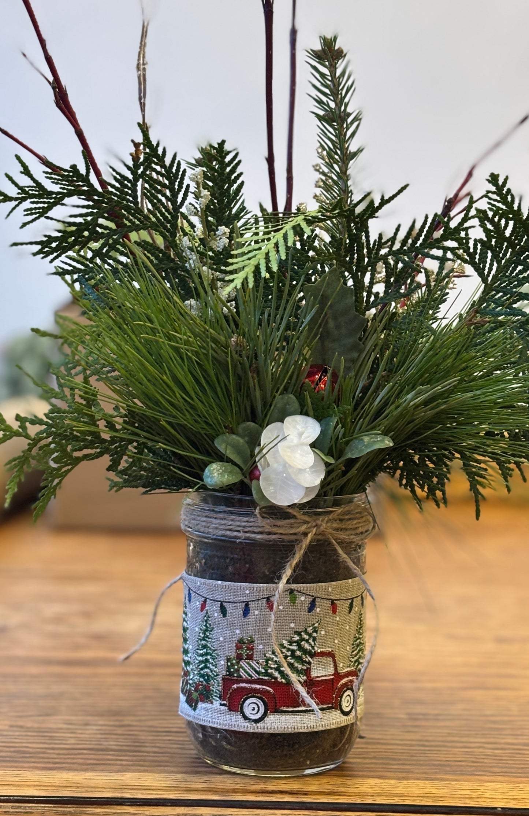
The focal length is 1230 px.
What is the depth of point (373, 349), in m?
0.546
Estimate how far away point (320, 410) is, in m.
0.531
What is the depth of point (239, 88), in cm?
57.7
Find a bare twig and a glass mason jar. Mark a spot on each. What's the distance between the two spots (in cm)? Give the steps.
Bare twig: pixel (142, 91), depth ≈ 56.0 cm
Glass mason jar: pixel (268, 569), depth ≈ 54.7 cm
Difference in the image plane ≈ 22.3 cm
Depth difference = 56.0 - 54.7 = 1.3 cm
Distance = sqrt(difference in the image plane^2 + depth difference^2) = sqrt(22.3^2 + 1.3^2) = 22.3 cm
